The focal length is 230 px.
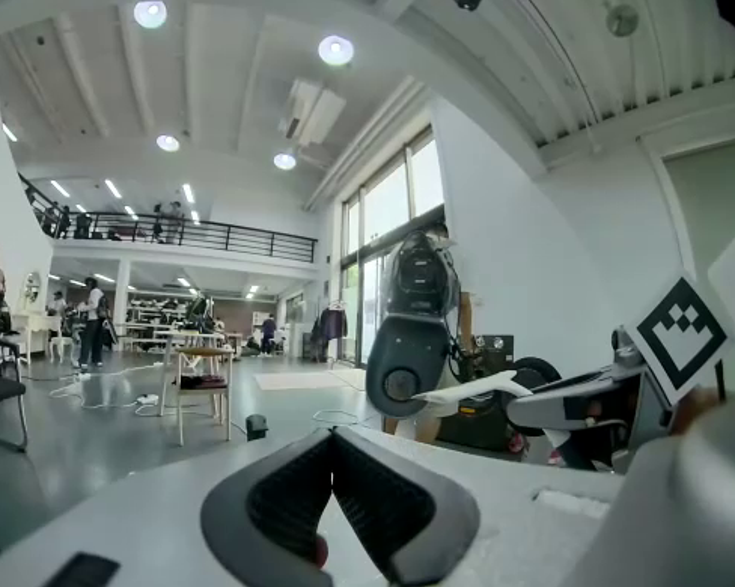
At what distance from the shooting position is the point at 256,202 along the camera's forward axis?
19.618ft

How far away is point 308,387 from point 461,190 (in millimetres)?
3383

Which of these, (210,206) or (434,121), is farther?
(210,206)

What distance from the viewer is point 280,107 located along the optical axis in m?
4.135

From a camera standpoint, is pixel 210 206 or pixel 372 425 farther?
pixel 210 206

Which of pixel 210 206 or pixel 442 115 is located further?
pixel 210 206

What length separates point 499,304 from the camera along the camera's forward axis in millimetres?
2283

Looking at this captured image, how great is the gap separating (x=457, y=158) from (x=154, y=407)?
4.496 meters

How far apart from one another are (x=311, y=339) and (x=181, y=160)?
6.338m

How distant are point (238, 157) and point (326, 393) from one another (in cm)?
678.9

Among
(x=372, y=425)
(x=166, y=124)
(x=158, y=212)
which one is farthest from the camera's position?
(x=158, y=212)

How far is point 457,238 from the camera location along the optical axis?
277.1 cm

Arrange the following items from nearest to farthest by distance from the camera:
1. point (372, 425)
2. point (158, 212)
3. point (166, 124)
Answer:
point (372, 425) → point (166, 124) → point (158, 212)

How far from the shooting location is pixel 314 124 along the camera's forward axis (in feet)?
13.886

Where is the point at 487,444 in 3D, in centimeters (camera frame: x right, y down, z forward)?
(97.5, 115.2, 150.2)

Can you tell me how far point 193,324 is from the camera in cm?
175.5

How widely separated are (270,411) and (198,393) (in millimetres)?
967

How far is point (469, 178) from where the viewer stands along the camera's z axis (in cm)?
266.4

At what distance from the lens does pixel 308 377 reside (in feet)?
12.363

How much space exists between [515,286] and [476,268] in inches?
19.46

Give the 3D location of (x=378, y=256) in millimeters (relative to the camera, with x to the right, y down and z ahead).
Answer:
(233, -746, 4619)

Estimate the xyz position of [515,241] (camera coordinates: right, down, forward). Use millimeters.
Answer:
(1529, -545, 2188)

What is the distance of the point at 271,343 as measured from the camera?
19.162 feet
